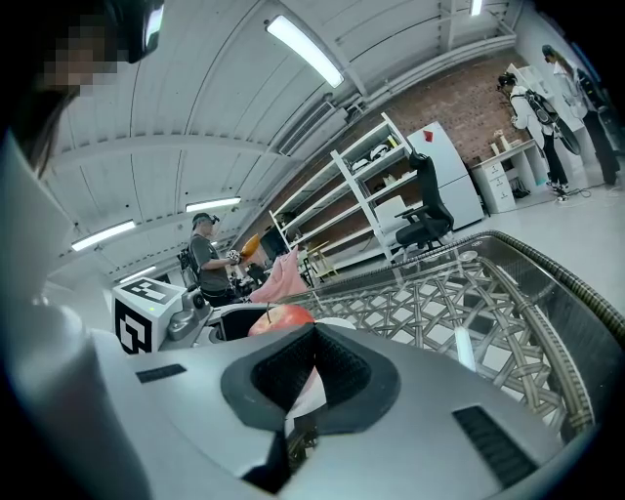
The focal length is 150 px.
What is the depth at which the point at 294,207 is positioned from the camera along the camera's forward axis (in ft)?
11.729

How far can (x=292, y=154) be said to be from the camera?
2.611 metres

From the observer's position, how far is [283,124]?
80.61 inches

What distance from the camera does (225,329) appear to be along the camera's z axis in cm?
16.2

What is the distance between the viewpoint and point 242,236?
4812 millimetres

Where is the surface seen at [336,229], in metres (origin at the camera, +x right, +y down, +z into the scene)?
(0.474, -0.459, 3.228)

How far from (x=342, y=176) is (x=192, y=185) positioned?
2948 millimetres

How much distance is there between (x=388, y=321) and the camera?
0.168 metres

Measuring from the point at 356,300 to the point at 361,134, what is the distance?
320.4 cm

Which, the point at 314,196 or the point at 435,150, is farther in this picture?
the point at 314,196

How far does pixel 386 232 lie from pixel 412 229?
861 millimetres

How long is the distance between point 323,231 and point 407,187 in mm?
1969

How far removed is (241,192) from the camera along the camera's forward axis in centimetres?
339.0

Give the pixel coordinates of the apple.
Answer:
(277, 317)

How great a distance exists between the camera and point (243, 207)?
385.3 centimetres

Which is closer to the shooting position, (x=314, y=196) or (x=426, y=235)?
(x=426, y=235)

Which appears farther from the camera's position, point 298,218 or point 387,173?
point 298,218

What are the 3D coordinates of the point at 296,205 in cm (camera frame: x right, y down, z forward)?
(-45.3, -109.5, 346.9)
